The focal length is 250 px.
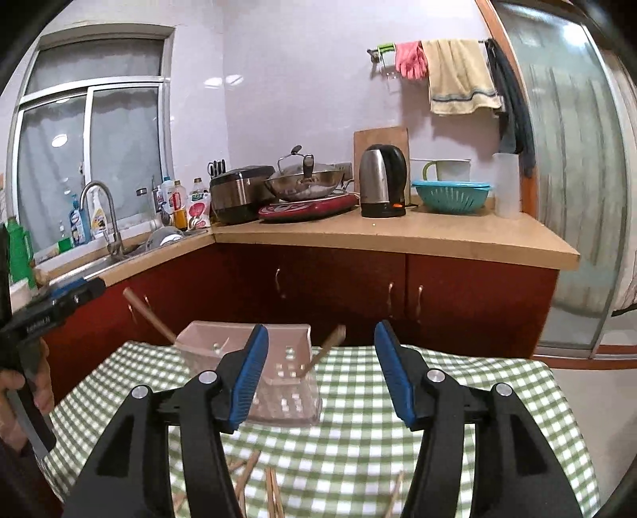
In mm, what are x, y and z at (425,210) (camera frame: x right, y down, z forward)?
(374, -206, 799)

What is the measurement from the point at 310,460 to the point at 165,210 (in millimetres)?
1266

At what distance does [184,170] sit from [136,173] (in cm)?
33.5

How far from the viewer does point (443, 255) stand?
0.458 m

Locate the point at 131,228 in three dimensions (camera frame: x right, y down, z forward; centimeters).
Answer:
(-100.9, -21.3, 100.2)

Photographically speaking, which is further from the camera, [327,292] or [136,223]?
[136,223]

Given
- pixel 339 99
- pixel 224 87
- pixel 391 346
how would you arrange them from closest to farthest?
pixel 391 346 < pixel 339 99 < pixel 224 87

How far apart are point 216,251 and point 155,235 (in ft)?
0.968

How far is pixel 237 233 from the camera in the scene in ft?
2.620

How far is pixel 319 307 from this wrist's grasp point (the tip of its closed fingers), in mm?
590

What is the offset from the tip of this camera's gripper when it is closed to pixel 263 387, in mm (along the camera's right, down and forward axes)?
(-71, 109, 139)

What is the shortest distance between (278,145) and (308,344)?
127.8cm

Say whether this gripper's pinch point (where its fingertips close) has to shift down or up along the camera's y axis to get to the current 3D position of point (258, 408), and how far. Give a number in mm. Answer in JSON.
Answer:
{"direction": "down", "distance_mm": 155}

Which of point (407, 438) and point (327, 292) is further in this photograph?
point (327, 292)

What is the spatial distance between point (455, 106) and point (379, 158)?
0.444 m

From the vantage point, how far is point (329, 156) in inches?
44.20

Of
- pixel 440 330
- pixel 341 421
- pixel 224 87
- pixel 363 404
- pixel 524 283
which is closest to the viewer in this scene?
pixel 341 421

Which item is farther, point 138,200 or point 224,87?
point 224,87

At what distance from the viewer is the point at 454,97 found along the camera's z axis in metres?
0.660

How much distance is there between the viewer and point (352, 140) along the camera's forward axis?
3.383 feet

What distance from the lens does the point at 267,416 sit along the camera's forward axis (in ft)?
0.960

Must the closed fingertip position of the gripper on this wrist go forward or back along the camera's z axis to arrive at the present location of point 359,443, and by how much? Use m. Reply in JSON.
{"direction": "forward", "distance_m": 0.132}

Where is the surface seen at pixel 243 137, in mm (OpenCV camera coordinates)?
(-509, -856, 1379)

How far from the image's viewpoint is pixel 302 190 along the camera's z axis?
842mm

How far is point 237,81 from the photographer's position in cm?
123.9

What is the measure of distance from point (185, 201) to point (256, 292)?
2.239 ft

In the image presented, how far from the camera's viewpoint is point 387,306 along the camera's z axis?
0.591m
